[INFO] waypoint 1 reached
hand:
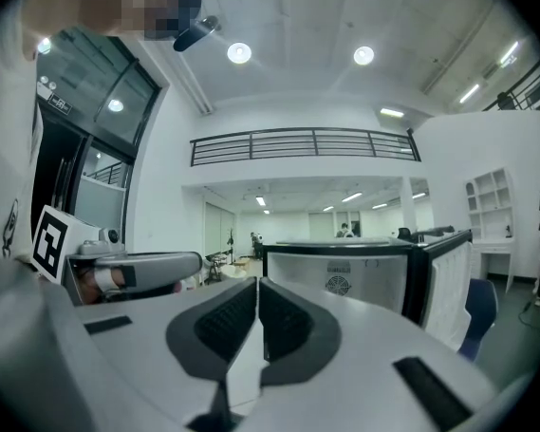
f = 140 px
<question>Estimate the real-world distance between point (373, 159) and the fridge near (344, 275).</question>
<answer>Somewhere around 3.60 m.</answer>
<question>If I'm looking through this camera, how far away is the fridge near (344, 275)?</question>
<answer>The camera is 0.50 m from the fridge near (344, 275).</answer>
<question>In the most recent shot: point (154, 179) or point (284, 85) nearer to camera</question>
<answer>Point (154, 179), I think.</answer>
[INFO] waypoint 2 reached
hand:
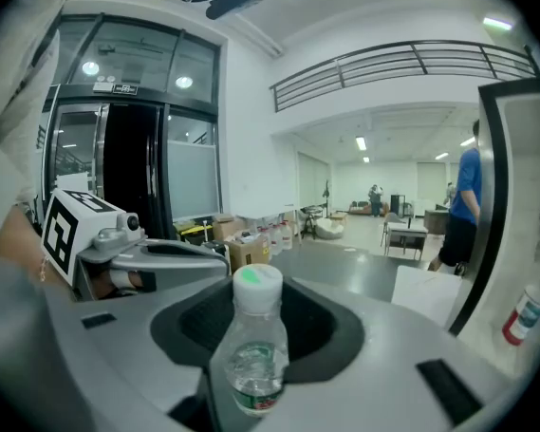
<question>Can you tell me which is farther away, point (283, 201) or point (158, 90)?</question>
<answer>My answer is point (283, 201).</answer>
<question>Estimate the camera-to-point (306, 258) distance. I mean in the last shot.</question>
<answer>2.33 m or so.</answer>
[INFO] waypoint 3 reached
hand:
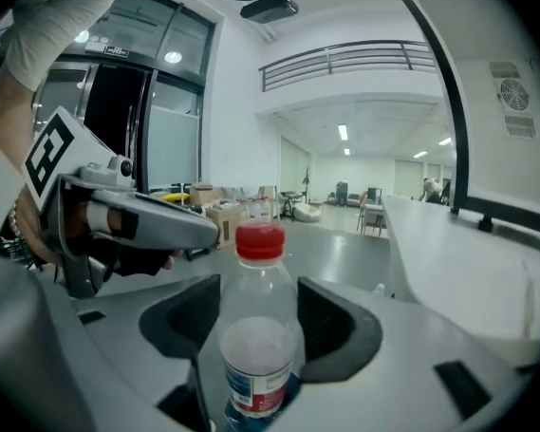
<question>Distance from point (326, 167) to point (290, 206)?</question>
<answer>Looks like 3.93 m.</answer>
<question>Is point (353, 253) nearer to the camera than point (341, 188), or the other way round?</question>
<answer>The nearer one is point (353, 253).</answer>
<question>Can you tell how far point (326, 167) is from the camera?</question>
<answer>About 6.67 m from the camera.</answer>
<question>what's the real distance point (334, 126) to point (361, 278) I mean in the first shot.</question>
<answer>It comes to 4.02 m.</answer>
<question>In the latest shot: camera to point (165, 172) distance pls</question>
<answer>That's 1.81 m.</answer>
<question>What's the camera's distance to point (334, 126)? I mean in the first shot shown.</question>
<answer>Roughly 3.22 m.</answer>
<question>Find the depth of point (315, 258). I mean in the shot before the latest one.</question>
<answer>Approximately 2.28 m.</answer>
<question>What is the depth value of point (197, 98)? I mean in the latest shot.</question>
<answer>About 1.97 m.</answer>
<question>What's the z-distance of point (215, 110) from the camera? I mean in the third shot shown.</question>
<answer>The camera is 1.96 m from point (215, 110).</answer>
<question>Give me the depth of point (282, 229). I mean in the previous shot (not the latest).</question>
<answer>2.59 m or so.</answer>
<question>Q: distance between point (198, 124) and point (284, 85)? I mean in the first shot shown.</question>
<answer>Just about 2.70 m.</answer>
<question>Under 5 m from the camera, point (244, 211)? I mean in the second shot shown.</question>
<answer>Yes.</answer>
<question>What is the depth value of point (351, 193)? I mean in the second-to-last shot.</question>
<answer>Estimated at 6.56 m.</answer>
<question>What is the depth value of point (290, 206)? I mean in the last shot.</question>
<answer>About 4.23 m.</answer>
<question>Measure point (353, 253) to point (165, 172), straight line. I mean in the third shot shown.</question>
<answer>I get 2.89 m.</answer>
